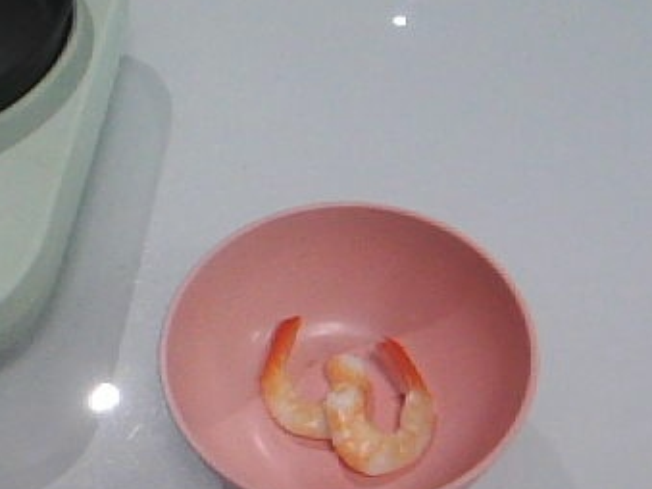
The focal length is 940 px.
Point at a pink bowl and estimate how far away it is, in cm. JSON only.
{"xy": [368, 274], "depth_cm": 39.1}
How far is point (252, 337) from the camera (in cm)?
38.7
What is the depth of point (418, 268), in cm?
38.4
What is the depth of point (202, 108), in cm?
49.5
